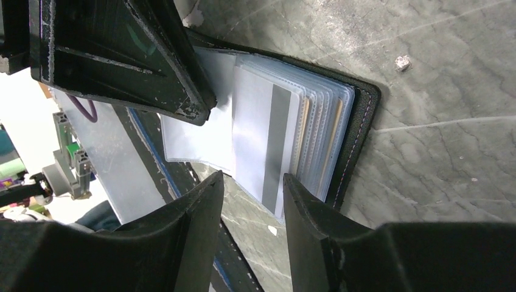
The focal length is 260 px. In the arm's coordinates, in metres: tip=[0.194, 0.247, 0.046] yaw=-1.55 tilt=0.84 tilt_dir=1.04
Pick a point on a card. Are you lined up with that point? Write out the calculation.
Card: at (268, 143)
Spot straight below the gripper: (270, 167)
Error right in the image ≈ -0.003 m
Error up in the image ≈ 0.016 m
Image right, in the arm's axes = (cos(yaw), sin(yaw)) = (cos(-1.55), sin(-1.55)) = (0.021, -1.000)
Image up, in the arm's axes = (-sin(yaw), cos(yaw)) = (1.000, 0.021)
Move = error right × image right + error up × image up = -0.003 × (0.021, -1.000) + 0.016 × (1.000, 0.021) = (0.016, 0.003) m
New position = tip + move = (0.194, 0.247) + (0.016, 0.003) = (0.210, 0.250) m
Length of the move = √(0.016² + 0.003²) = 0.016 m
Lined up (within 0.02 m)? 0.016 < 0.02, so yes
